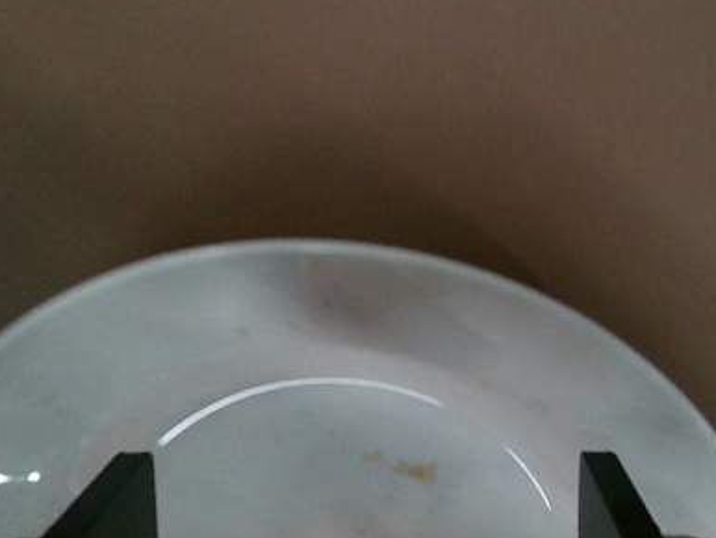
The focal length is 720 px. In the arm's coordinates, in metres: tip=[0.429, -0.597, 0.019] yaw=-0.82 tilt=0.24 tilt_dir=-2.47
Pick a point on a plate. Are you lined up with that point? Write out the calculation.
Plate: at (314, 334)
Where the gripper would land: (375, 404)
Gap right in the picture ≈ -0.014 m
Gap up in the picture ≈ 0.024 m
Picture right, in the arm's axes = (cos(yaw), sin(yaw)) = (cos(-0.82), sin(-0.82)) = (0.682, -0.731)
Picture up, in the arm's axes = (-sin(yaw), cos(yaw)) = (0.731, 0.682)
Move = gap right × picture right + gap up × picture up = -0.014 × (0.682, -0.731) + 0.024 × (0.731, 0.682) = (0.008, 0.027) m
New position = tip + move = (0.429, -0.597) + (0.008, 0.027) = (0.437, -0.570) m
Length of the move = √(0.008² + 0.027²) = 0.028 m
Lined up (within 0.02 m)? 0.028 ≥ 0.02, so no
